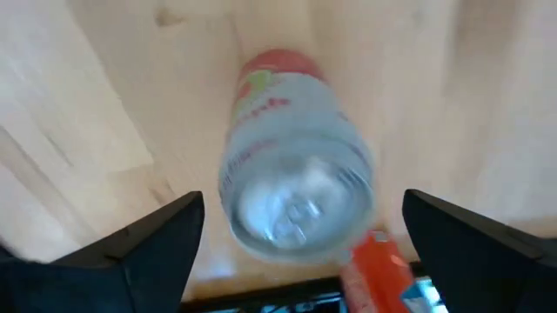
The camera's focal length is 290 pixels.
1. Quick one: depth of the can located at 297,192? Measure in m. A rough figure will do. Digits only.
0.10
